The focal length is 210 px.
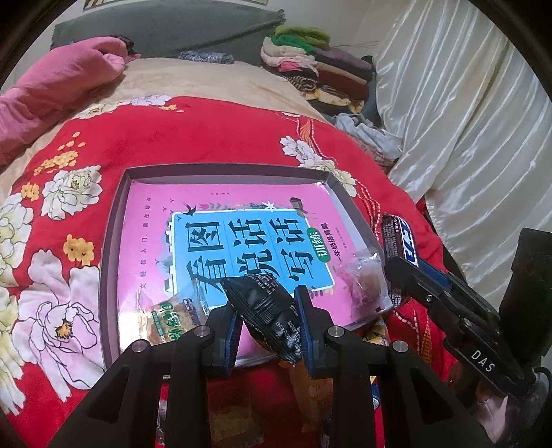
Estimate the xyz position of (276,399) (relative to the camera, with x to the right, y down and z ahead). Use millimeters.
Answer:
(4, 137, 140)

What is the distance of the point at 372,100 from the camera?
1.38 metres

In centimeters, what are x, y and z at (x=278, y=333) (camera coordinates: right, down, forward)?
(0.3, 4.4, 9.0)

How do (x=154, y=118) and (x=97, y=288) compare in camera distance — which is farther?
(x=154, y=118)

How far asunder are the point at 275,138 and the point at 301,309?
1.322 feet

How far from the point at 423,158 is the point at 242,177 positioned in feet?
4.66

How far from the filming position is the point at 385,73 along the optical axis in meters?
1.18

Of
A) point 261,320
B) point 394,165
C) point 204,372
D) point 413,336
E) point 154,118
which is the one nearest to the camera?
point 204,372

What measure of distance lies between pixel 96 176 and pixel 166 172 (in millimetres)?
105

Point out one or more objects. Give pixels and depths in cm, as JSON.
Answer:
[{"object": "shallow box", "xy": [117, 221], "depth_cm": 17.8}, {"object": "black packet", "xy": [266, 310], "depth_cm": 9.1}]

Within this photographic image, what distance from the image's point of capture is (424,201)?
1.24 meters

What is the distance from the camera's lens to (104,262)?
14.1cm

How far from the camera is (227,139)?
0.36 metres

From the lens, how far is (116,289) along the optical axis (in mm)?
152

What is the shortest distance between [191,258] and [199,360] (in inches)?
5.87

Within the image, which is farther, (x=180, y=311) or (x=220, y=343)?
(x=180, y=311)

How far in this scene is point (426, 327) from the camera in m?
0.22

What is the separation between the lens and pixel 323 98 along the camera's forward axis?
1349mm
